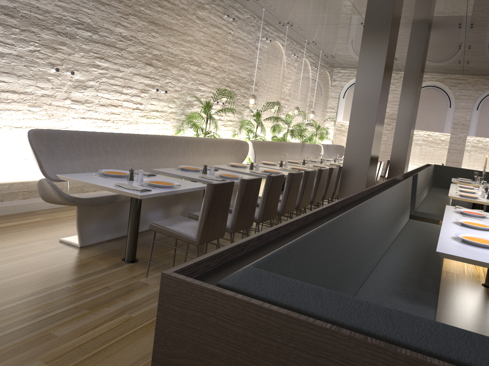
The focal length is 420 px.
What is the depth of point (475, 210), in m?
4.658
